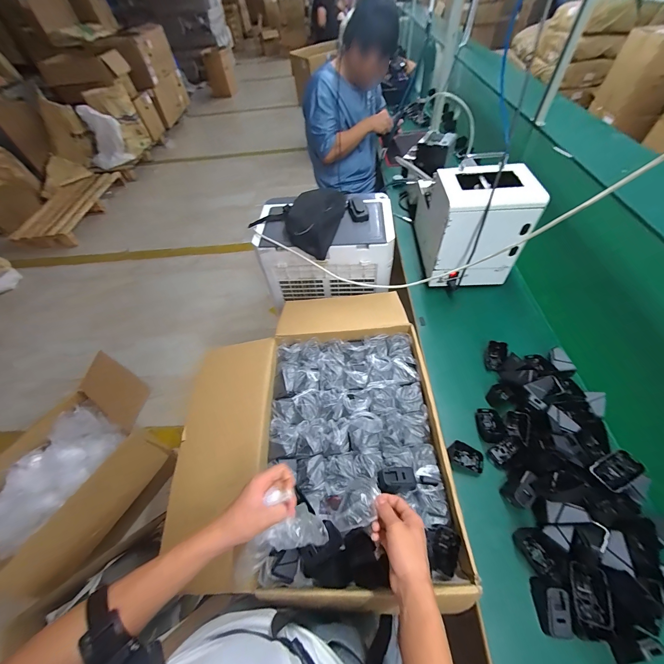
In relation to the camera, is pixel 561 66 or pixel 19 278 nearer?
pixel 561 66

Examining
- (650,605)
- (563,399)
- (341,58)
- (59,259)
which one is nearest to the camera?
(650,605)

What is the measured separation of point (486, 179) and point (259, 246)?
672mm

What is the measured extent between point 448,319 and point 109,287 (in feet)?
6.678

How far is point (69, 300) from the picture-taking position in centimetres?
175.1

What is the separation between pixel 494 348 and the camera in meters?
0.749

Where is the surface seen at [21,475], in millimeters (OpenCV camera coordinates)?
(-1013, 469, 939)

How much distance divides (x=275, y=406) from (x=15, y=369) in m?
1.821

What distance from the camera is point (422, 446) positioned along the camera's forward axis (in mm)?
617

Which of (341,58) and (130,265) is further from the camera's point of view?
(130,265)

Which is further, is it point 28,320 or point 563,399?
point 28,320

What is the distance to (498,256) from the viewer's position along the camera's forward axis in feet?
2.629

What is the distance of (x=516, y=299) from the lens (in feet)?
2.880

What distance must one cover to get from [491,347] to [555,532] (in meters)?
0.401

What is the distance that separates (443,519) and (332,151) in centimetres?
155.0

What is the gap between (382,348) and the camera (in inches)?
30.41

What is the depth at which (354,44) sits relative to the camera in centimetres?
125.4

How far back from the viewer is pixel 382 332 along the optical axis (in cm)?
78.3

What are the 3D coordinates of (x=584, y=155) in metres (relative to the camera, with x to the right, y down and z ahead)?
(1.353, -0.946, 1.537)

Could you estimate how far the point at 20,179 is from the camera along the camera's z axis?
1.881 meters

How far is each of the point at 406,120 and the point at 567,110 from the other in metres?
0.898

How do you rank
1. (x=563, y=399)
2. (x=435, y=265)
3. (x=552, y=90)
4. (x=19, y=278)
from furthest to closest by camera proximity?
(x=19, y=278) → (x=552, y=90) → (x=435, y=265) → (x=563, y=399)

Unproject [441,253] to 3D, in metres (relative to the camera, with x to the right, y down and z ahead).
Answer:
(0.313, -0.224, 0.817)
